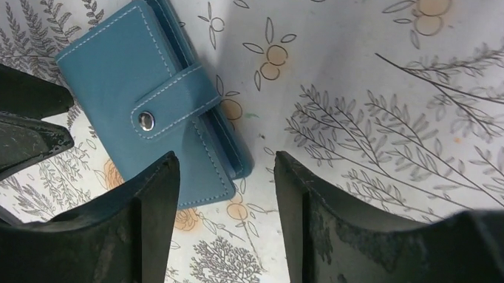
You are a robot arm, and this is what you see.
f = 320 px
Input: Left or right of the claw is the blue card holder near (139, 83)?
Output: Confirmed: left.
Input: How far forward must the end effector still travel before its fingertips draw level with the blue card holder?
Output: Around 0.03 meters to go.
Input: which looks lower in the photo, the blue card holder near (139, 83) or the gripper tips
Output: In the photo, the gripper tips appear lower than the blue card holder near (139, 83).
